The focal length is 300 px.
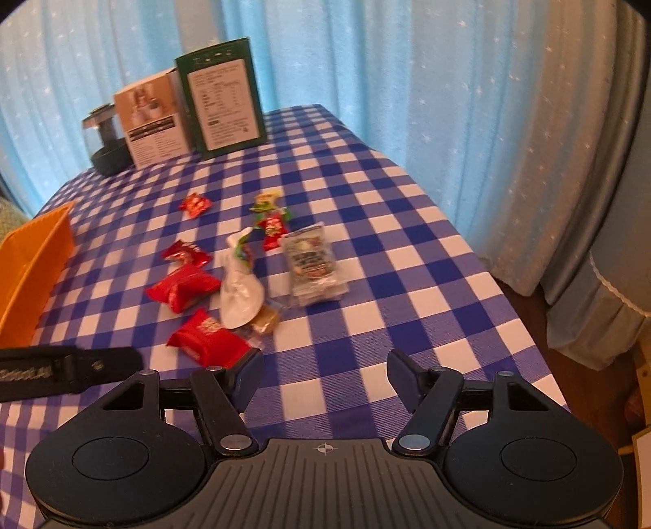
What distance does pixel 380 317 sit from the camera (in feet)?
0.77

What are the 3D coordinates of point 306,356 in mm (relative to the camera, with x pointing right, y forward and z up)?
(-14, 219, -55)

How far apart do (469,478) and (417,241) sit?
0.27 m

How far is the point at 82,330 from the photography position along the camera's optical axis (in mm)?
252

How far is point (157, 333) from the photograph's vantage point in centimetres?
24.4

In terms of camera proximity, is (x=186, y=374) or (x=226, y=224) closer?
(x=186, y=374)

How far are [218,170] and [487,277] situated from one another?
408 millimetres

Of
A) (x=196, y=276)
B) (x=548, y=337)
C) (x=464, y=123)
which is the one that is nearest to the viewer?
(x=196, y=276)

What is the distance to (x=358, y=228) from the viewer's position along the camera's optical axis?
1.030 ft

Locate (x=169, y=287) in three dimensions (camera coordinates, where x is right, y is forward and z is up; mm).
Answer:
(-133, 236, -5)

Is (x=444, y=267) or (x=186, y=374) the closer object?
(x=186, y=374)

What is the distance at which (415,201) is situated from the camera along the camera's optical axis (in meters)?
0.34

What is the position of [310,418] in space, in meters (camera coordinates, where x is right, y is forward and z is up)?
(-0.009, 0.186, -0.089)

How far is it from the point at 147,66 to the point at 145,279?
0.77 meters

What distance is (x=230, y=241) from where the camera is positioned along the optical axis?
29.0 centimetres

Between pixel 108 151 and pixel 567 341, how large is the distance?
1.58 metres

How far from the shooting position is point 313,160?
0.43 m

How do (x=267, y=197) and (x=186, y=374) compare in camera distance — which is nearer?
(x=186, y=374)

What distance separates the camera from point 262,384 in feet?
0.67

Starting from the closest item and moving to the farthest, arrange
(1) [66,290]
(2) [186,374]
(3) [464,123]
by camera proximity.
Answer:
(2) [186,374] < (1) [66,290] < (3) [464,123]

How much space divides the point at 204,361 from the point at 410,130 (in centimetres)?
81.2

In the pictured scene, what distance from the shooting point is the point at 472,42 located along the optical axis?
52.6cm

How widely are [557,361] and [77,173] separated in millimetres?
2026
